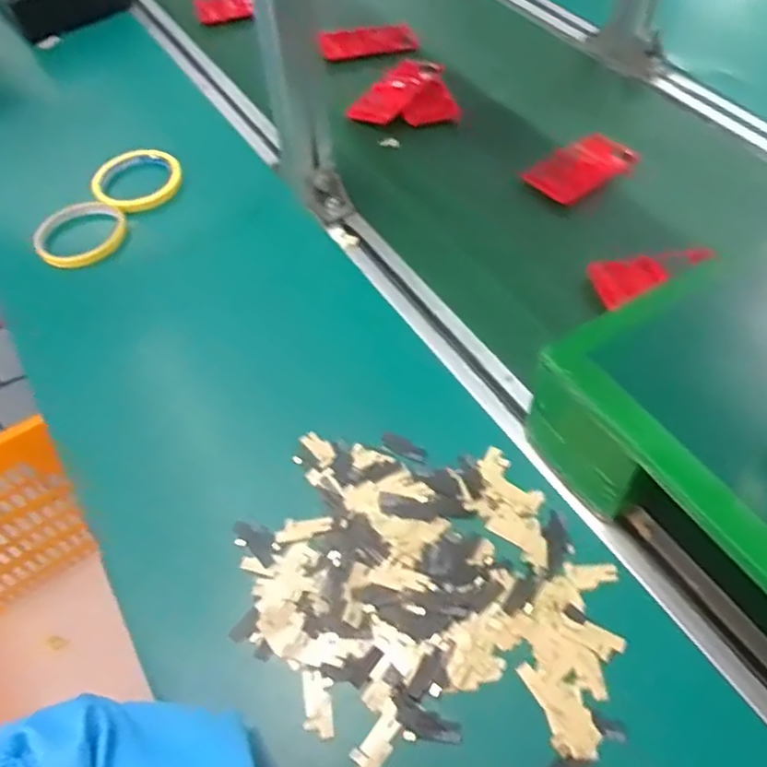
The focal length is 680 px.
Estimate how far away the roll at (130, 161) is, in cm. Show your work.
Edges: (90, 181), (182, 181)
Real size ≈ 10.0 cm
Size in pixels = 182 - 90 = 92 px
Distance from the camera = focal length · real size / size in pixels = 680 · 10.0 / 92 = 73.9 cm
